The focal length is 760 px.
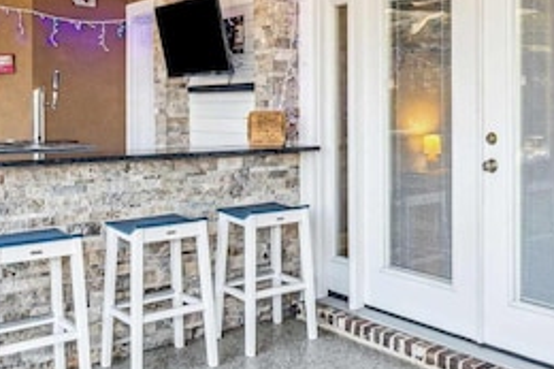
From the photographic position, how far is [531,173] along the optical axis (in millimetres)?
3447

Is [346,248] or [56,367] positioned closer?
[56,367]

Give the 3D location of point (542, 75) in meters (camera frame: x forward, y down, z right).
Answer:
(3.33, -0.49, 1.21)

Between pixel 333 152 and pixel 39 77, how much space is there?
3.37m

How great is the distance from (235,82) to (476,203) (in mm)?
2303

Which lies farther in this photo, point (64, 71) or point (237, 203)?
point (64, 71)

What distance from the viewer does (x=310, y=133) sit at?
4.72 metres

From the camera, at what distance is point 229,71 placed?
5323mm

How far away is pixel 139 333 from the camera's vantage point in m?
3.63

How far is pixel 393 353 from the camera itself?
3916 mm

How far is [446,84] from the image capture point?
3.88 meters

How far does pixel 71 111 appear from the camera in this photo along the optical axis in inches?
278

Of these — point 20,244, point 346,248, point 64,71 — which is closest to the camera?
point 20,244

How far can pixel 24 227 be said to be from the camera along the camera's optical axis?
3814 millimetres

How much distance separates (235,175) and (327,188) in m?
0.60

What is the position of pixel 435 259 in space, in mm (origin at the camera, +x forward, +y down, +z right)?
(4075, 395, 859)

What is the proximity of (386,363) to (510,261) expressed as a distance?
802 mm

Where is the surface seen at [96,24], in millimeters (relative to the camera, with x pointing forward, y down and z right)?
(7145, -1511, -1676)

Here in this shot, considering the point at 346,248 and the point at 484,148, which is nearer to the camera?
the point at 484,148

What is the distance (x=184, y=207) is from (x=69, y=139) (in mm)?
3198

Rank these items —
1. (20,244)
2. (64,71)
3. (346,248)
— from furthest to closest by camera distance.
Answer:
(64,71), (346,248), (20,244)

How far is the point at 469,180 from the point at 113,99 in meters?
4.41

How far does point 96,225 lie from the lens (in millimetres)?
3990
